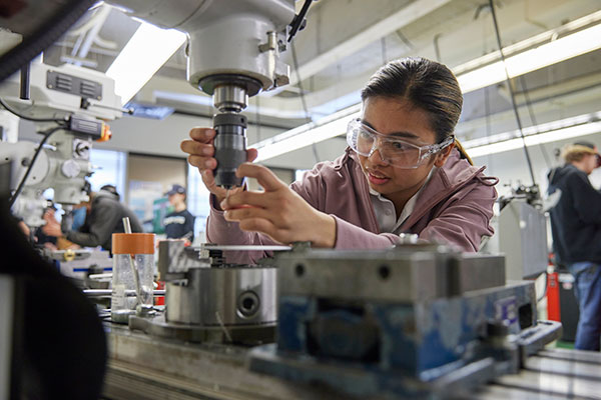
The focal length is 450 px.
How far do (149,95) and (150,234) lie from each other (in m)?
4.68

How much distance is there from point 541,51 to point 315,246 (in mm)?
2135

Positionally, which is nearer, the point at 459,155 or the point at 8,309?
the point at 8,309

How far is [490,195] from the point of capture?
4.03ft

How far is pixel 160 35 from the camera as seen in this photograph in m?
1.46

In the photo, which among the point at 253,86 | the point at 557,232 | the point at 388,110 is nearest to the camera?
the point at 253,86

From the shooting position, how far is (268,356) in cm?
47

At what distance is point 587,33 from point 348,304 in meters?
2.19

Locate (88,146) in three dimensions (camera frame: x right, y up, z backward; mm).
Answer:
(-852, 216, -1817)

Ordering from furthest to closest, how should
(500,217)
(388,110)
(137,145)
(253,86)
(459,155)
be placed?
(137,145) → (500,217) → (459,155) → (388,110) → (253,86)

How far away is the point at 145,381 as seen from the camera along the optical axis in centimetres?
60

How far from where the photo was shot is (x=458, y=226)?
105cm

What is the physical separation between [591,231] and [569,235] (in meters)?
0.15

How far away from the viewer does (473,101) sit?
684 cm

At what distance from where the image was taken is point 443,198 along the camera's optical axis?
121 centimetres

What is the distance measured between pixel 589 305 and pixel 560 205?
778 millimetres

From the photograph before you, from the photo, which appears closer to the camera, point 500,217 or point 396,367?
point 396,367

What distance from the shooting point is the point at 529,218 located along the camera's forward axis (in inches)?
90.5

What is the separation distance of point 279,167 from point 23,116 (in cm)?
697

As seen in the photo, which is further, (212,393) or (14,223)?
(212,393)

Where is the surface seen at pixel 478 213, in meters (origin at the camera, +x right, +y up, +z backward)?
(0.45, -0.03, -1.15)

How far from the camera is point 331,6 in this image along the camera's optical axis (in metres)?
4.27

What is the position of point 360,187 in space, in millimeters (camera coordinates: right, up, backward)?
(173, 36, -1314)
